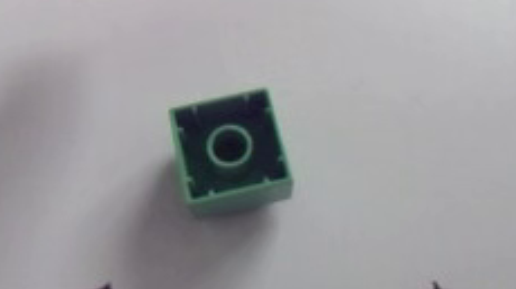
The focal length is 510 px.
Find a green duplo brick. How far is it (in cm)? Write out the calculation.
Location: (234, 171)
Opposite edges: (177, 165), (280, 143)
Span in pixels = √((280 − 177)² + (165 − 143)²) = 105 px
Actual span ≈ 3.2 cm
Depth = focal length × actual span / span in pixels = 510 × 3.2 / 105 = 15.5 cm
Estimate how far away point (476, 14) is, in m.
0.19
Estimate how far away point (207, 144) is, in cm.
15.7
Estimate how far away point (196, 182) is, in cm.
15.3
